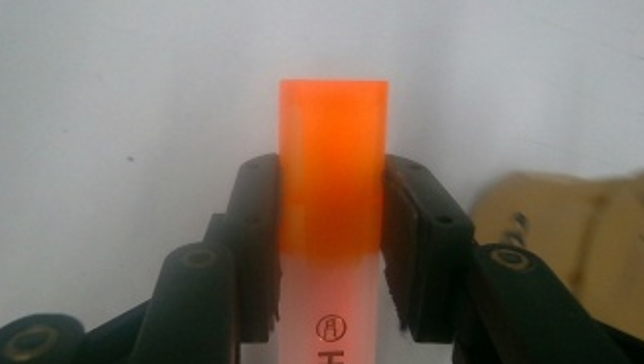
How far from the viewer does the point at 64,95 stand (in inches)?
5.33

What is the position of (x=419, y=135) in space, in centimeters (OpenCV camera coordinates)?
(3.9, -1.9, 17.7)

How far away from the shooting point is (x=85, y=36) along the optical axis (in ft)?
0.460

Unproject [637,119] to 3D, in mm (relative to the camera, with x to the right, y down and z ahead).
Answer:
(154, -31, 219)

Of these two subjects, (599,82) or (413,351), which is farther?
(599,82)

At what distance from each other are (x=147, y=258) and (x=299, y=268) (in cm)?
7.1

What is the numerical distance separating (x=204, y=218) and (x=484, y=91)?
13.1 centimetres

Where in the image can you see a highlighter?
(332,175)

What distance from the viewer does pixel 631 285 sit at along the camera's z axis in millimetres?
106

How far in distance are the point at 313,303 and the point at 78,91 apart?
0.107 metres

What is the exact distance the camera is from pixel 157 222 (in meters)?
0.139

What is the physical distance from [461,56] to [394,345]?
12.3 cm

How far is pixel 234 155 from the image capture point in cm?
15.1

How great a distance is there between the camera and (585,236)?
12.1 cm

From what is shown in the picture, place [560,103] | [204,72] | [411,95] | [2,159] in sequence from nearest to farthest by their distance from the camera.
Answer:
[2,159], [204,72], [411,95], [560,103]

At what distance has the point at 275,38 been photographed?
163 millimetres

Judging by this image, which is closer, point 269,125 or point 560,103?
point 269,125

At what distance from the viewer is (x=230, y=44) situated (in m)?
0.157
